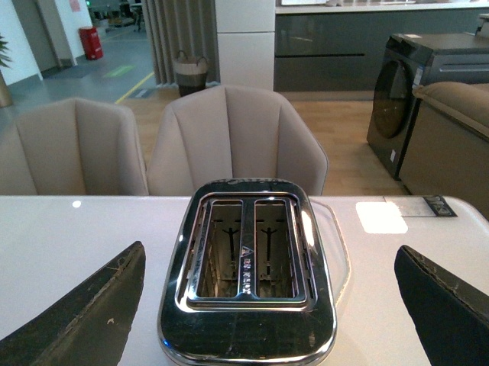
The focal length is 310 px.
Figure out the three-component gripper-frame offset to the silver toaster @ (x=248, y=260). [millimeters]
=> 4 mm to the left, 137 mm down and 140 mm forward
